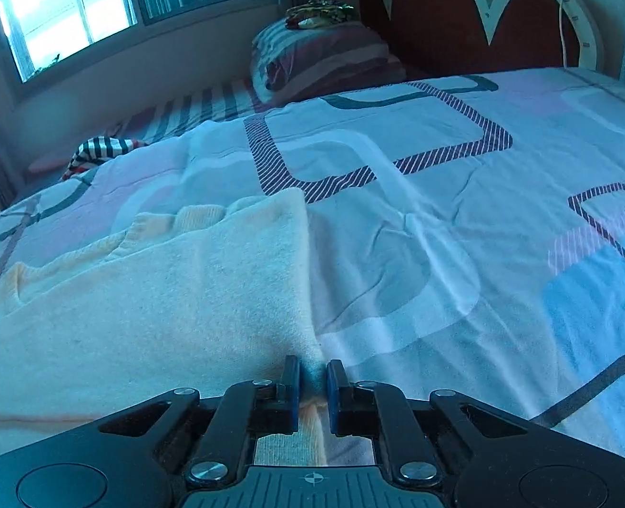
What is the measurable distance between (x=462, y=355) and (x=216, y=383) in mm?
114

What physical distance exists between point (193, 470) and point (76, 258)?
0.273m

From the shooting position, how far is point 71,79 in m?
1.412

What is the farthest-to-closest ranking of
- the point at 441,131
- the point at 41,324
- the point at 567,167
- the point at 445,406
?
the point at 441,131 > the point at 567,167 > the point at 41,324 > the point at 445,406

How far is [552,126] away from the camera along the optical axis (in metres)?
0.314

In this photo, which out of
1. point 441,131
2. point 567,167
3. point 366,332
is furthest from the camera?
point 441,131

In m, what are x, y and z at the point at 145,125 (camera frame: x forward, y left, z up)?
(1.440, 0.766, 0.606)

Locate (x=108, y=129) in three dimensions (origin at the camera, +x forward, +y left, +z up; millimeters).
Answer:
(1530, 1035, 656)

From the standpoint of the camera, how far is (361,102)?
1.316 ft

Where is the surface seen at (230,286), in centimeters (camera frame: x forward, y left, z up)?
(19.7, 4.6, -1.8)

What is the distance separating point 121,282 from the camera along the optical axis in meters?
0.214

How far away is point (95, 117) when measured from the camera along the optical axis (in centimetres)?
157.2

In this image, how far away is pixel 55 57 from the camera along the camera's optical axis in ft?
4.914

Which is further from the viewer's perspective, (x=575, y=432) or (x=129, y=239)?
(x=129, y=239)

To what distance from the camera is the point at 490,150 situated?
0.936 feet

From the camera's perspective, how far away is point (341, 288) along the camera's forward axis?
199 mm

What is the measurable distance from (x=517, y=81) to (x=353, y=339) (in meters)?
0.500

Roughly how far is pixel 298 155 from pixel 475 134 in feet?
0.568

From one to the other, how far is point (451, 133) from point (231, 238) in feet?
0.762

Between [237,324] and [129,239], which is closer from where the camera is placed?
[237,324]

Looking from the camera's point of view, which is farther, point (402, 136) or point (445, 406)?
point (402, 136)

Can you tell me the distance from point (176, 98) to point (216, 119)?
24.96 inches

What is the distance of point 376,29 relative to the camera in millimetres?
1468
